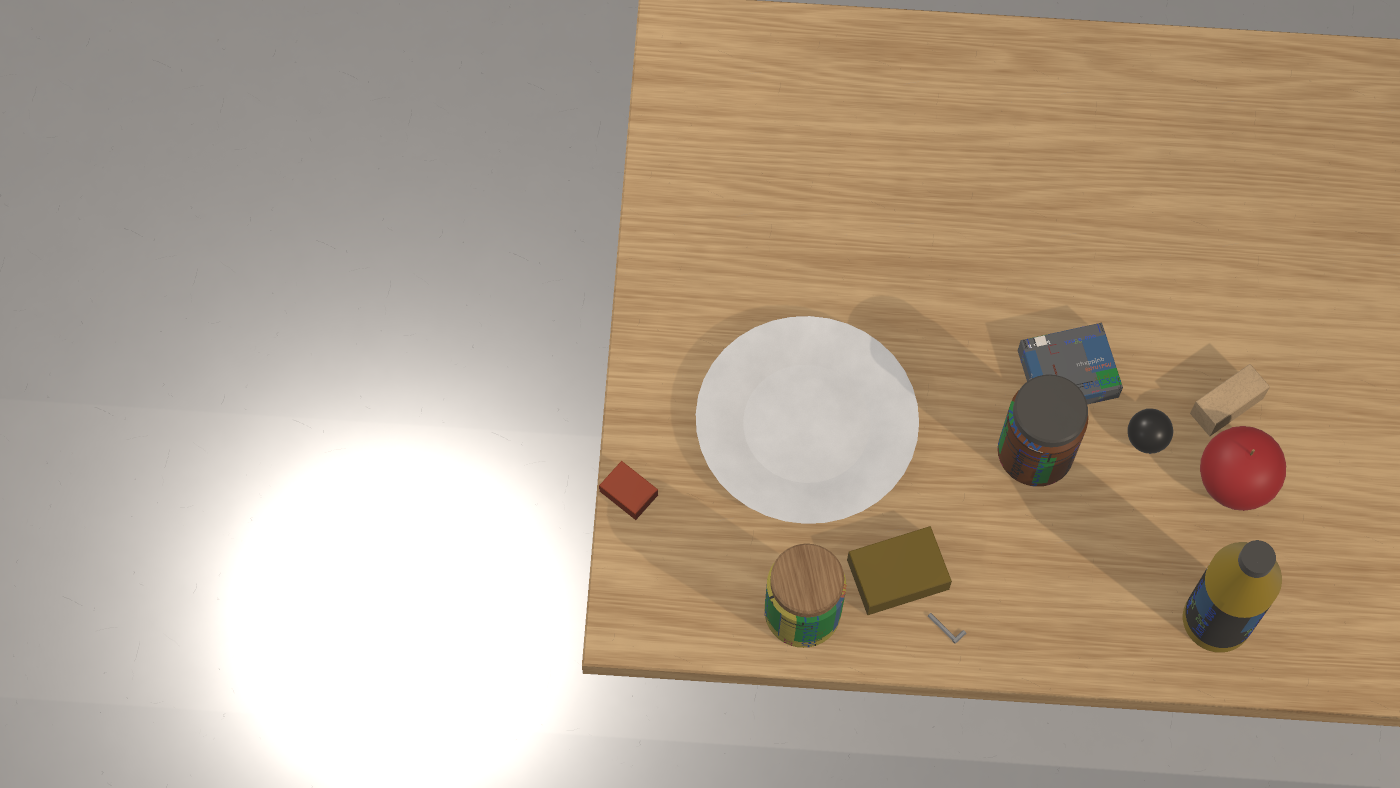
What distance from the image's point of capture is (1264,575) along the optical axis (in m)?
2.187

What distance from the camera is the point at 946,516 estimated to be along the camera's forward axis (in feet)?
7.829

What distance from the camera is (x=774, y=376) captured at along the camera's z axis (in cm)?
243.5

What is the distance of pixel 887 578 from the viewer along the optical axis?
233.5cm

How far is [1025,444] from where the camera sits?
2.313 metres

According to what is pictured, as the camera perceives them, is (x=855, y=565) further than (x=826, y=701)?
No

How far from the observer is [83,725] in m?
3.092

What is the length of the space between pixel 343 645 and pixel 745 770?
20.45 inches

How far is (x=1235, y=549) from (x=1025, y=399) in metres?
0.234

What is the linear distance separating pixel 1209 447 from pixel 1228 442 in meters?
0.021

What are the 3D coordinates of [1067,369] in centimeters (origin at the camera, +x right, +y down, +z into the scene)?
(35.0, -2.3, 241.5)

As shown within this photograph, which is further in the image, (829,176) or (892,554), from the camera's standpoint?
(829,176)

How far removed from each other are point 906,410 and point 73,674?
1.240m

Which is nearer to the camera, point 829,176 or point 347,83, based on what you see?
point 829,176

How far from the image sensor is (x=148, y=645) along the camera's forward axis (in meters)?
3.131

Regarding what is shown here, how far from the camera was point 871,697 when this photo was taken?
10.211 feet

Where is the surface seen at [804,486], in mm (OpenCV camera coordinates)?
(98, 87, 2391)
